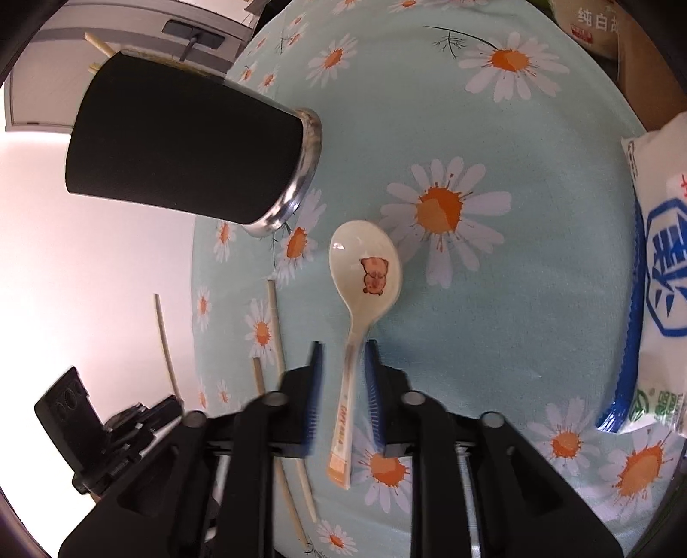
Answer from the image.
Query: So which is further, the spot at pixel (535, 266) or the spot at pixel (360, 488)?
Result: Farther: the spot at pixel (360, 488)
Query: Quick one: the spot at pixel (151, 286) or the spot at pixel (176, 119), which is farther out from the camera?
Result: The spot at pixel (151, 286).
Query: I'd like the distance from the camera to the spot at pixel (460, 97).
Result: Its depth is about 3.9 inches.
